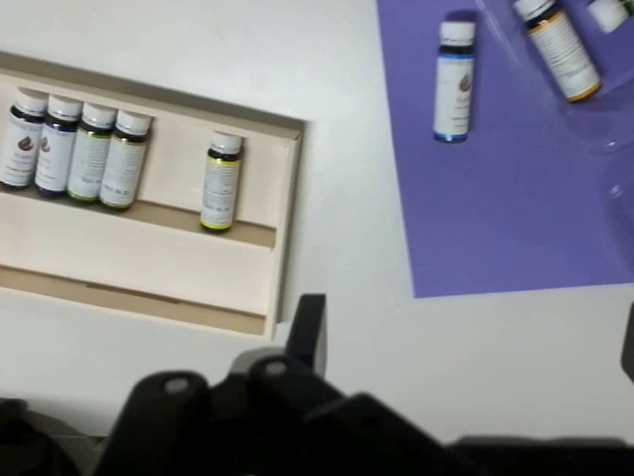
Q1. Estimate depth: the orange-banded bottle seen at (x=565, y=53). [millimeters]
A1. Approximately 349 mm.

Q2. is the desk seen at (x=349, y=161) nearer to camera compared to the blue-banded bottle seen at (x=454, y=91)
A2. No.

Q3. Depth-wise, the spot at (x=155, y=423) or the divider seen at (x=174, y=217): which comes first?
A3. The spot at (x=155, y=423).

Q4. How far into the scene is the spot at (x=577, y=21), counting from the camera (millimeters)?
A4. Approximately 356 mm.

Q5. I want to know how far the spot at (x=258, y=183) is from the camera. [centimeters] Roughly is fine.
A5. Approximately 44 cm.

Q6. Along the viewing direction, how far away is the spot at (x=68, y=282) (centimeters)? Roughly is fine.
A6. Approximately 51 cm.

